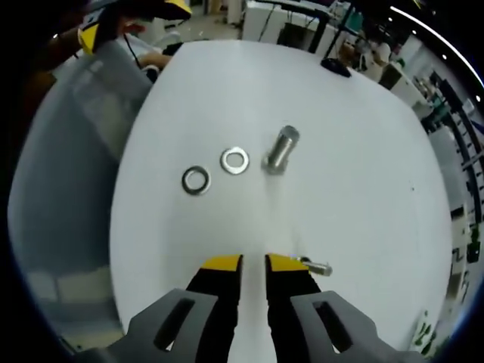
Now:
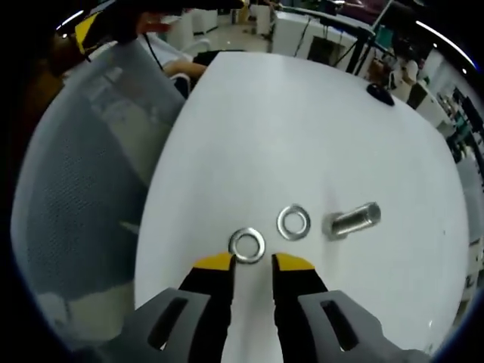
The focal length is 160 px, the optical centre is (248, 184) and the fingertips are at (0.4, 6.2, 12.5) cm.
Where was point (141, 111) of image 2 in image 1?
[116, 99]
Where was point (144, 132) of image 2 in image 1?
[118, 119]
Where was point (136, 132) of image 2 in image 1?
[112, 119]
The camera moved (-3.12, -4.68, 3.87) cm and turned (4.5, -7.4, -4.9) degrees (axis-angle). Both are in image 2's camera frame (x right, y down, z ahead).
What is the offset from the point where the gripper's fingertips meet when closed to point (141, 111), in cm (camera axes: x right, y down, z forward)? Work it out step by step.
In image 1: (116, 99)
Lens distortion: too large to triangulate
Estimated depth ≈ 17.4 cm
Right of the camera ≈ -15.4 cm
Down from the camera ≈ -10.4 cm
From the fingertips = (right, down, depth) - fingertips = (-15.4, -10.4, 17.4) - (0.4, 6.2, 12.5) = (-15.8, -16.6, 4.9) cm
If I closed now, would that point be between the fingertips? no
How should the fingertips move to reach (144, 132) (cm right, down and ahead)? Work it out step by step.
In image 1: (118, 119)
Lens distortion: too large to triangulate
Estimated depth ≈ 18.6 cm
Right of the camera ≈ -15.0 cm
Down from the camera ≈ -7.4 cm
From the fingertips = (right, down, depth) - fingertips = (-15.0, -7.4, 18.6) - (0.4, 6.2, 12.5) = (-15.4, -13.6, 6.1) cm
If I closed now, would that point be between the fingertips? no
